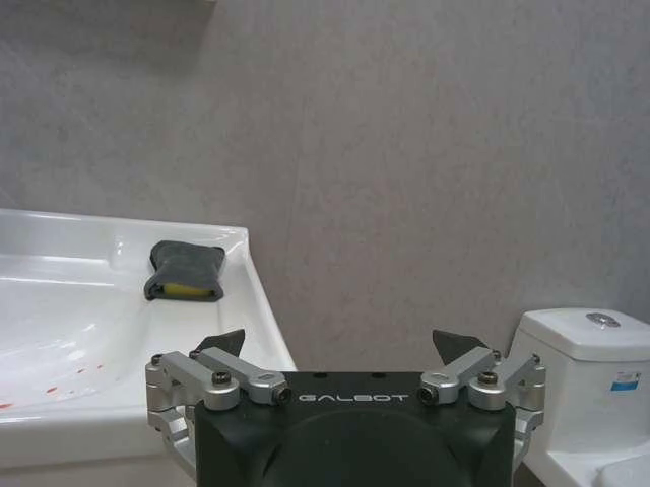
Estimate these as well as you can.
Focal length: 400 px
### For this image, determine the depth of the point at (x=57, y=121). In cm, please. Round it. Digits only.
61

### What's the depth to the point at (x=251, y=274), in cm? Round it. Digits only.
57

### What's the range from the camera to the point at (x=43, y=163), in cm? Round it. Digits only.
62

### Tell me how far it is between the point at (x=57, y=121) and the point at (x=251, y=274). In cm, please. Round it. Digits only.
39

